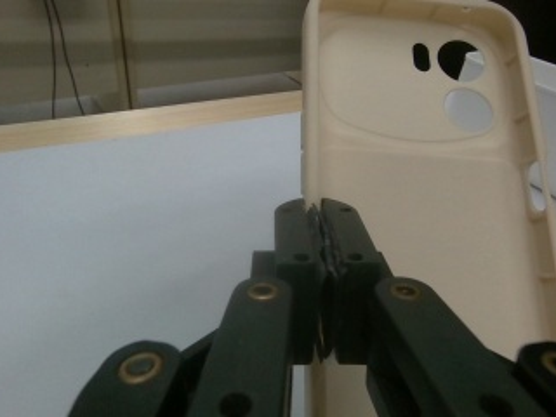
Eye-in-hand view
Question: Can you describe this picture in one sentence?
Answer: A dark gripper with its jaws together is at the edge of an upright cream phone case, above a white surface with a light wooden edge.

Question: Give an estimate of the distance between the spot at (273, 56) and the spot at (292, 134). I need it in inches.
Answer: 55.7

Question: Could you estimate how far the phone case near (430, 216) is from the camera? I need it in inches.
Answer: 4.8

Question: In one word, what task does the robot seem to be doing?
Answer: Grasping

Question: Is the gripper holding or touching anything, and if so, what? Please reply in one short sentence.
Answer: It seems to be gripping the side edge of a cream phone case.

Question: Could you check which is nearer to the camera, the spot at (273, 56) or the spot at (503, 113)?
Answer: spot at (503, 113)

Question: Could you work out the distance between the phone case near (430, 216) and the spot at (254, 49)? I need it in inches.
Answer: 65.2

